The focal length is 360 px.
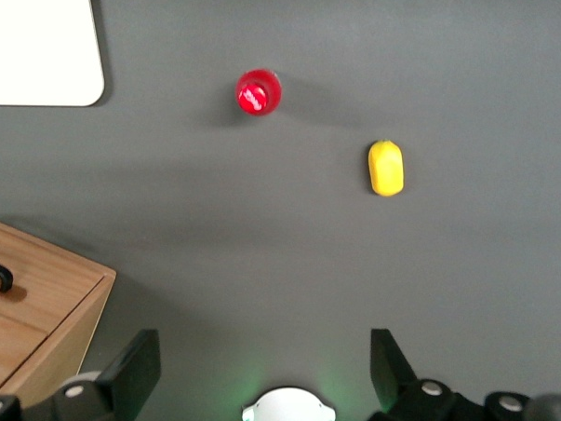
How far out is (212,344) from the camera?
66.7 cm

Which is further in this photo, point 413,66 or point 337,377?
point 337,377

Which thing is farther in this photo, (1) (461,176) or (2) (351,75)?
(1) (461,176)

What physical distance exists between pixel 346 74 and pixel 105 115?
1.136 feet

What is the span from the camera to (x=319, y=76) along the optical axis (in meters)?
0.493

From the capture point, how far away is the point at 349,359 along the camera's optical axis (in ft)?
2.225

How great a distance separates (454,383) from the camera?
2.302 ft

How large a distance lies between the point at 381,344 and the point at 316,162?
42.8 centimetres

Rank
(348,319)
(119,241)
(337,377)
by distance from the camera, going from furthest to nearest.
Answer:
1. (337,377)
2. (348,319)
3. (119,241)

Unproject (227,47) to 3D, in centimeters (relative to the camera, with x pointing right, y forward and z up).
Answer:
(-7.1, 48.1, 21.8)

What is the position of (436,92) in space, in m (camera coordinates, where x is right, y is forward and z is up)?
(0.219, 0.500, 0.165)

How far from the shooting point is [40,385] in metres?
0.453

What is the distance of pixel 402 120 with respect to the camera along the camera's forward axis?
1.686ft

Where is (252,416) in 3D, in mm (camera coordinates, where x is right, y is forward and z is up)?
(-55, 703, -409)

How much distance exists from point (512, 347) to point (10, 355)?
0.795 m

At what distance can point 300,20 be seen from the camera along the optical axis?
468 millimetres

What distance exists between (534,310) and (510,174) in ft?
0.901

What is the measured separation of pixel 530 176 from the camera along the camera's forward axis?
1.784ft

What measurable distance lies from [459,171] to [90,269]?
0.603 metres

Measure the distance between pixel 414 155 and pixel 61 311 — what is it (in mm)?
547

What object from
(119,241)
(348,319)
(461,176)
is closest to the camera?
(461,176)

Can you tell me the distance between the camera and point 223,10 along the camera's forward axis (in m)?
0.464
